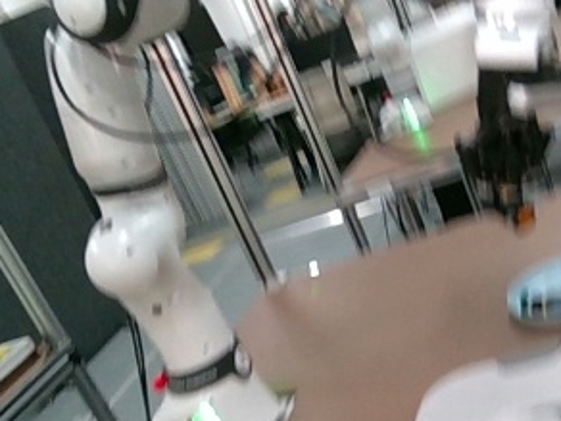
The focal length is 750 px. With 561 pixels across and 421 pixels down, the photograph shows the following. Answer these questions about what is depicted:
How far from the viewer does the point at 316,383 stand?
120.9 centimetres

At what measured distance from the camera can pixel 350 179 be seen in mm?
2550

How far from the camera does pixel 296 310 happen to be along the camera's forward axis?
1.571m

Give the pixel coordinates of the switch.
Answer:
(521,214)

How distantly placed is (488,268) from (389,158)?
1302 mm

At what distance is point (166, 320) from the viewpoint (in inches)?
42.09

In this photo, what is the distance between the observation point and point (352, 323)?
1377 millimetres

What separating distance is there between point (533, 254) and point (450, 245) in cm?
24.7

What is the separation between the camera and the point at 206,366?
1089 millimetres

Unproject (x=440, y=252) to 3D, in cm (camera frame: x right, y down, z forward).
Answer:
(33.6, 8.8, 152.5)

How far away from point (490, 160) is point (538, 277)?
31.2 centimetres

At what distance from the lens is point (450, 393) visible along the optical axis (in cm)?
71.0

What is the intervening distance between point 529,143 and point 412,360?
1.307ft

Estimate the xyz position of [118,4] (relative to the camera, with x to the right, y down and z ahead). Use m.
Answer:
(-0.174, -0.224, 0.869)

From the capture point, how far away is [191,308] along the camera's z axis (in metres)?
1.077
